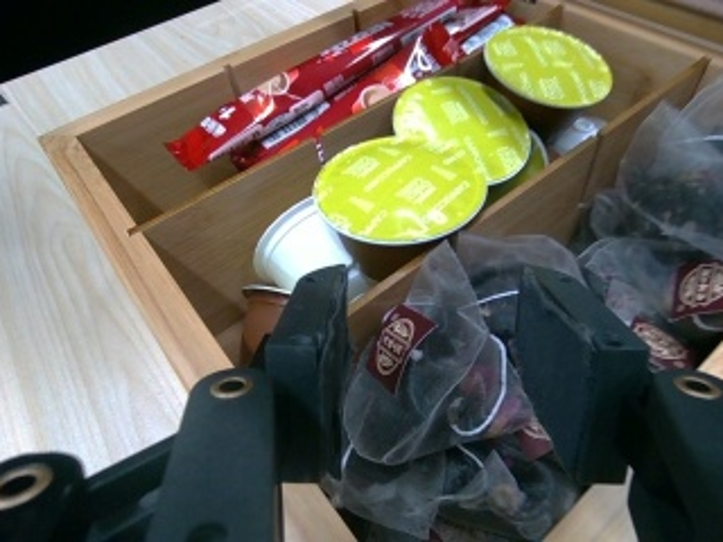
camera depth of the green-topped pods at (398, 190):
14.5 cm
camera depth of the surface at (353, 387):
12.9 cm
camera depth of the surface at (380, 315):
13.6 cm
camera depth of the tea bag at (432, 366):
12.6 cm
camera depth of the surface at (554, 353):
7.8 cm
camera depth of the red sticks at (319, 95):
19.9 cm
